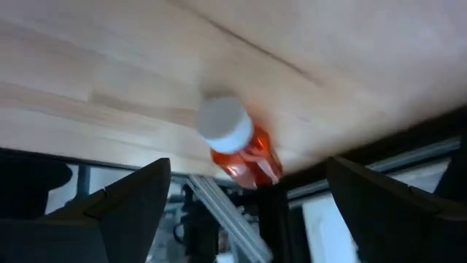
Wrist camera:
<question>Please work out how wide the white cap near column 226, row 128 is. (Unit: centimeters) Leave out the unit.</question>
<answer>2.9</answer>
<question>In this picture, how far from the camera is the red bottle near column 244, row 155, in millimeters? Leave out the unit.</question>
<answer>158</answer>
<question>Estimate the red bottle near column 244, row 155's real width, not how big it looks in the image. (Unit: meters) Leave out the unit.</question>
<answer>0.040</answer>
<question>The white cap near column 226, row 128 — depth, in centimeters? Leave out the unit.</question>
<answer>13.3</answer>
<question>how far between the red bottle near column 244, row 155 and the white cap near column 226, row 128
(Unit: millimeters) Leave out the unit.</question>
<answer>32</answer>
